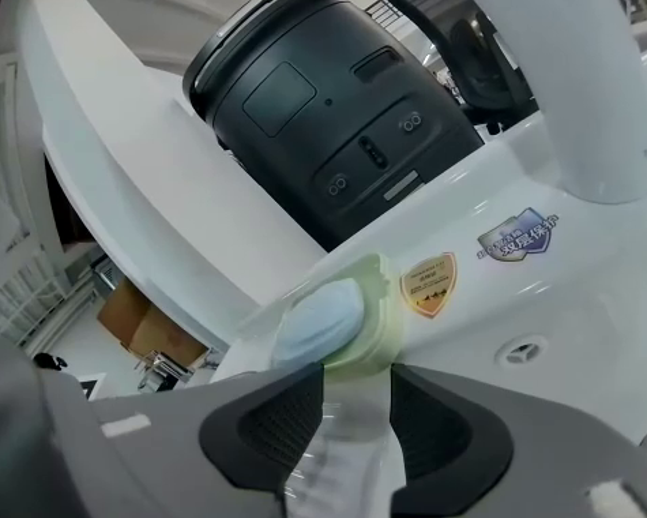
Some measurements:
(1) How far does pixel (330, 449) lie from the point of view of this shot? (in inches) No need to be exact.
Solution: About 5 inches
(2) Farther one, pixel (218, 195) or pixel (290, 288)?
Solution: Pixel (218, 195)
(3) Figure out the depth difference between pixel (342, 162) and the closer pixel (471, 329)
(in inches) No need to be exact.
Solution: About 15 inches
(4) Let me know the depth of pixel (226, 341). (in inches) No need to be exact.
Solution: About 17 inches
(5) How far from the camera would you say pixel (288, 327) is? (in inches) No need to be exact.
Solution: About 6 inches
